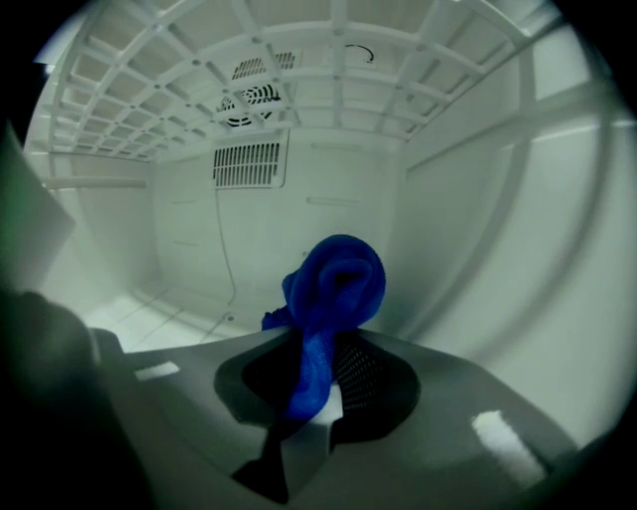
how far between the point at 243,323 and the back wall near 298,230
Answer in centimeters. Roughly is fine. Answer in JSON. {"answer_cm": 13}
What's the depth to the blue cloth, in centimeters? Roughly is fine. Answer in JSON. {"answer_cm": 9}
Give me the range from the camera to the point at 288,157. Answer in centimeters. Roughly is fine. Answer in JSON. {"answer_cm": 15}
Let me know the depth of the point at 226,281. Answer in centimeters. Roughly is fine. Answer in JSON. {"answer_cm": 18}
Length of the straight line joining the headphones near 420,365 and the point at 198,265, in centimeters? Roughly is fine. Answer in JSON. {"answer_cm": null}
